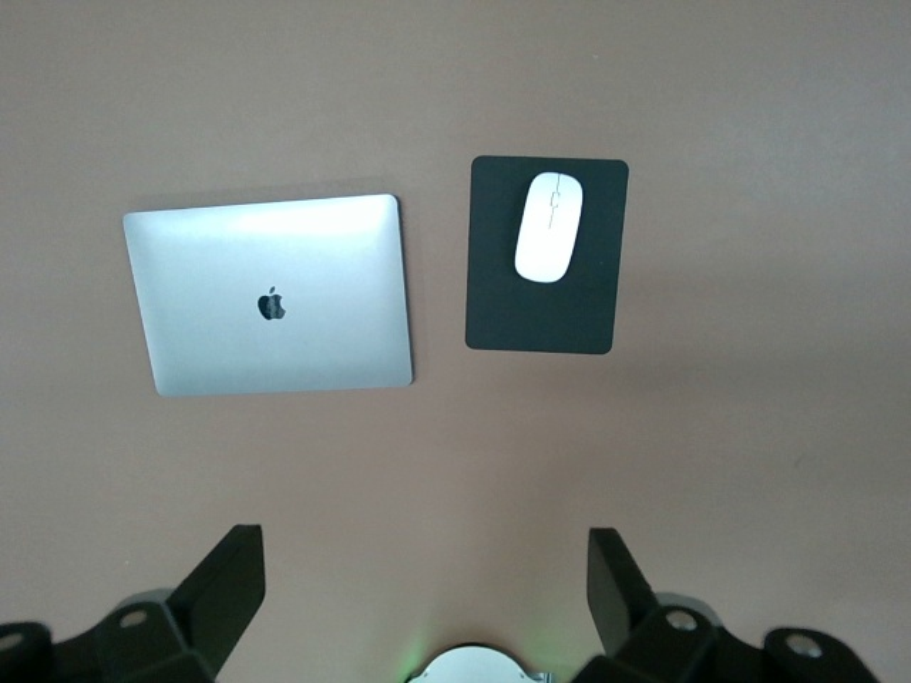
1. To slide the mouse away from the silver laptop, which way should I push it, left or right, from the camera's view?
Right
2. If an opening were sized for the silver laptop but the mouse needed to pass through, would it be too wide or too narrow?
Too wide
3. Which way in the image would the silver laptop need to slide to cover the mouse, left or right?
Right
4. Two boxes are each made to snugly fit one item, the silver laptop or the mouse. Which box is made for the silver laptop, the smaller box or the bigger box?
The bigger box
